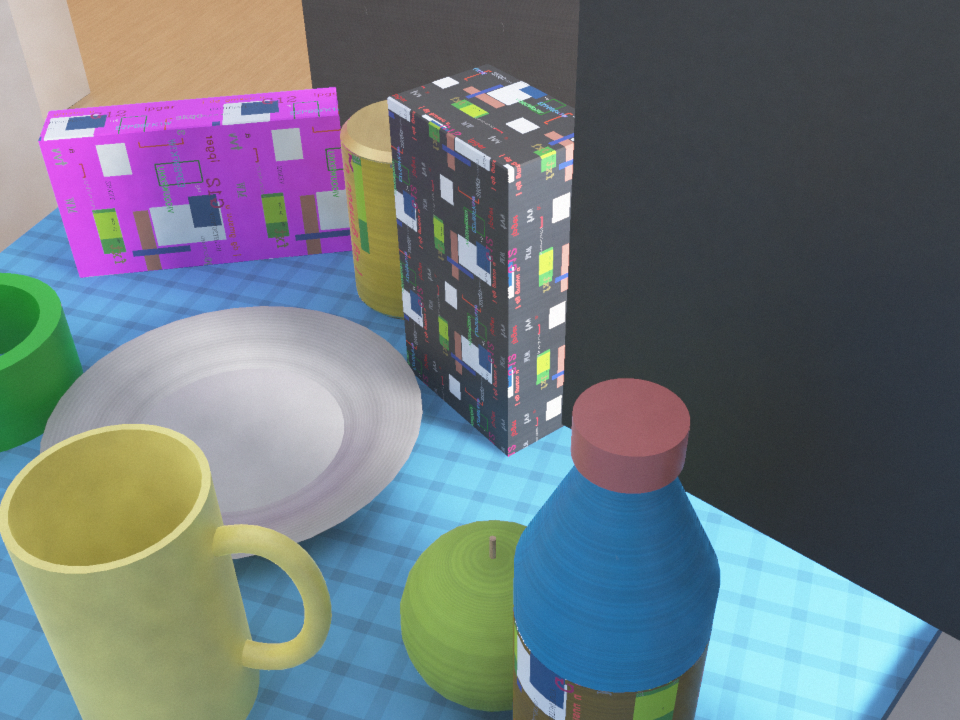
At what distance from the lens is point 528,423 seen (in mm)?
531

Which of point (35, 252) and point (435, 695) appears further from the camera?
point (35, 252)

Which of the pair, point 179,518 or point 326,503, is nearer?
point 179,518

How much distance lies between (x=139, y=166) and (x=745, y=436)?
1.356 feet

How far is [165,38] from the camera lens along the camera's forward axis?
2515 mm

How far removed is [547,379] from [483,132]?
12.9cm

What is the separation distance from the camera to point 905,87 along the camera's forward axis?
0.271 meters

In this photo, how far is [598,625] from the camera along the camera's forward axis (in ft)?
0.936

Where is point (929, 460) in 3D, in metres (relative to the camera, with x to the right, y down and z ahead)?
(0.137, 0.031, 0.323)

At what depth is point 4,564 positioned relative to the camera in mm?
487

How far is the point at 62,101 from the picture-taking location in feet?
7.228

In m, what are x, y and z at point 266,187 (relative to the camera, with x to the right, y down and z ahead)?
(-0.130, -0.105, 0.647)

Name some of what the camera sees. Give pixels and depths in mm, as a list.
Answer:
- plate (263,409): 561 mm
- mug (158,598): 352 mm

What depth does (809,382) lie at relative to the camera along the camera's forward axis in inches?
13.35

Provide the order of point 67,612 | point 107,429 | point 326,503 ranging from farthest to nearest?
point 326,503 > point 107,429 > point 67,612

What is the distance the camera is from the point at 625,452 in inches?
10.32

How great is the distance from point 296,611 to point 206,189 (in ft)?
0.952

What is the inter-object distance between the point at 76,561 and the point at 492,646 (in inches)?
6.40
